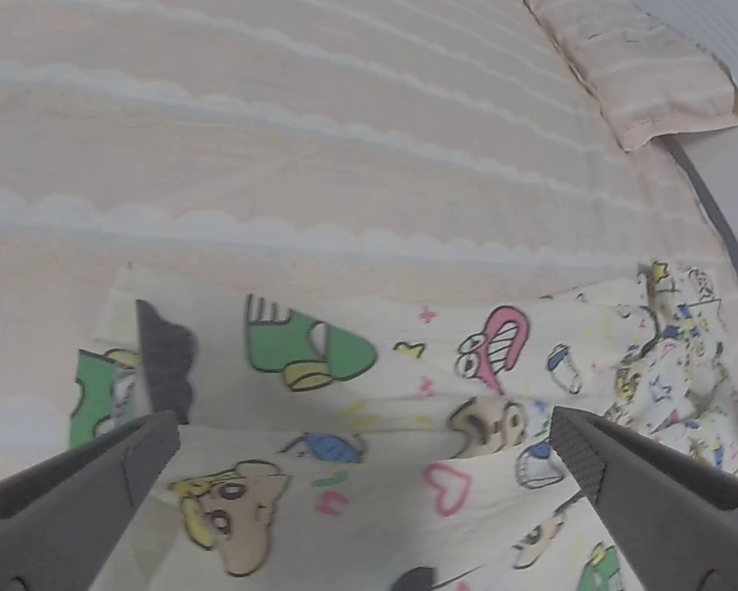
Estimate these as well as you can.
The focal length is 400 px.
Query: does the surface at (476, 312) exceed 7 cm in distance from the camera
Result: Yes
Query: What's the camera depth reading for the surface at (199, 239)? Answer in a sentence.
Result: The camera sees the surface at (199, 239) at a depth of 15.4 cm.
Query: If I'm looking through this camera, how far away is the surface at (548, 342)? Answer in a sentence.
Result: The surface at (548, 342) has a depth from the camera of 22.1 cm.
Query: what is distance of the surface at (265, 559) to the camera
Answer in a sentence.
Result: The range from the camera to the surface at (265, 559) is 11.1 cm.
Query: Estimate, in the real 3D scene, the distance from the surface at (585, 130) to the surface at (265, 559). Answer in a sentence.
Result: The segment joining the surface at (585, 130) and the surface at (265, 559) has a length of 53.7 cm.
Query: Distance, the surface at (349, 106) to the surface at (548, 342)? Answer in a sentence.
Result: From the surface at (349, 106) to the surface at (548, 342) it is 18.9 cm.
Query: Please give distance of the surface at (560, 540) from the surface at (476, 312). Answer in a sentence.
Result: The Euclidean distance from the surface at (560, 540) to the surface at (476, 312) measures 11.7 cm.
